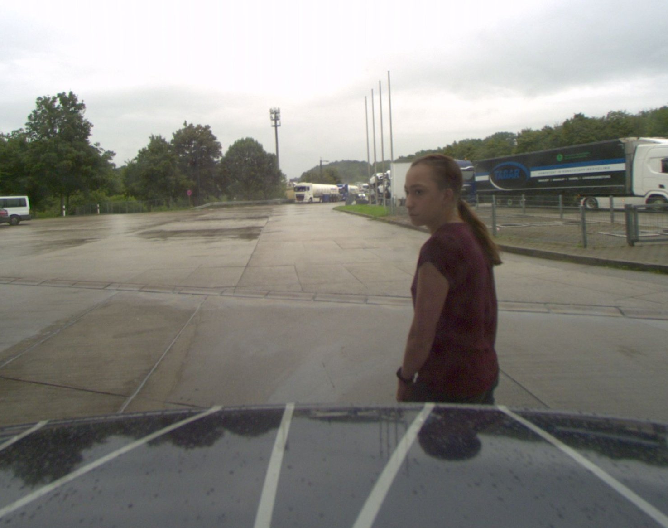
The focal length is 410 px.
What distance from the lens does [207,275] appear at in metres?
8.52

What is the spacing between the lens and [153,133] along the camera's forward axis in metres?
51.4

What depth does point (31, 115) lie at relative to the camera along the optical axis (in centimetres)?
3730

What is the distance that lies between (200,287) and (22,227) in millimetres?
24604

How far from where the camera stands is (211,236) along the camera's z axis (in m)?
16.1

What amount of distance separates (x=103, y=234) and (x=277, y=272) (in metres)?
13.4

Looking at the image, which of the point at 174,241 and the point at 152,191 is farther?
the point at 152,191

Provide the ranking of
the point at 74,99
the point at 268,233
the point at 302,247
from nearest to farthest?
the point at 302,247 < the point at 268,233 < the point at 74,99

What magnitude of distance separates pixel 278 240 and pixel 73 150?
3510 centimetres

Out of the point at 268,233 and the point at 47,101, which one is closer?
the point at 268,233

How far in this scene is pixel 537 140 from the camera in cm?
5741

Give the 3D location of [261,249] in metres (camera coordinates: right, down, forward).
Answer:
(-2.31, -0.46, 12.47)

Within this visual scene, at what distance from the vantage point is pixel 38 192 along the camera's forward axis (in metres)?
37.9

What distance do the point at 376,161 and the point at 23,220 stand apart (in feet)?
87.4

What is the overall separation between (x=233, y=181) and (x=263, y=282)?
61.2 m

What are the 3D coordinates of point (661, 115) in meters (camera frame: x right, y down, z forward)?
(32.69, -15.26, 43.71)

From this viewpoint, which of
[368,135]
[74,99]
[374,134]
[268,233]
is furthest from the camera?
[74,99]

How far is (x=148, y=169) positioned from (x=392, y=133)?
3605 centimetres

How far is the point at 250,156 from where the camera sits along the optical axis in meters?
61.9

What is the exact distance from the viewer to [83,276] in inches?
332

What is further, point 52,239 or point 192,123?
point 192,123

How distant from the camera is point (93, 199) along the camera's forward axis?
183ft

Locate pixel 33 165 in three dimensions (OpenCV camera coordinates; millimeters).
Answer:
(-29499, -9391, 36145)
